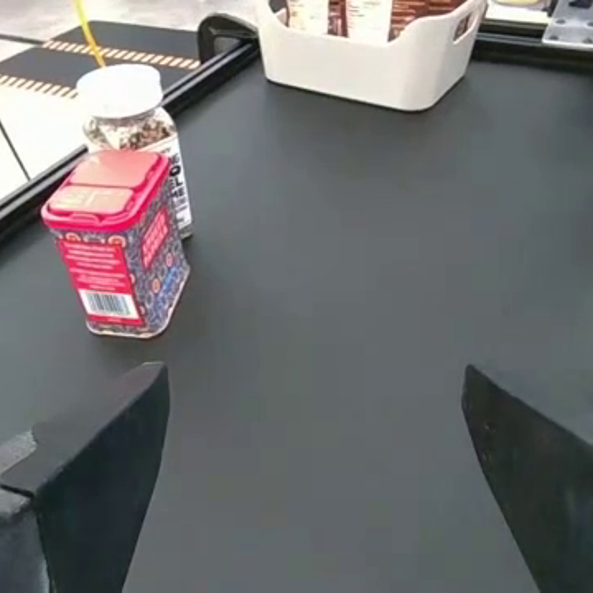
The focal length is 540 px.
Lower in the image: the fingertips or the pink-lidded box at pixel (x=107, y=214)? The fingertips are lower in the image.
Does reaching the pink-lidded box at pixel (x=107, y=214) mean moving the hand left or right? Should be left.
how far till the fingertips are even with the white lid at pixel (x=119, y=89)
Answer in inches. About 9 inches, forward only.
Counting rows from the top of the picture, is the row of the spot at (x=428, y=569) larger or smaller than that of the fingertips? The row number is larger for the spot at (x=428, y=569).
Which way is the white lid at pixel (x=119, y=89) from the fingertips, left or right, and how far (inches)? Roughly 4 inches to the left for the white lid at pixel (x=119, y=89).
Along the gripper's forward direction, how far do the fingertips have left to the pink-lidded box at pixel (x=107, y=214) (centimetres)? Roughly 15 centimetres.
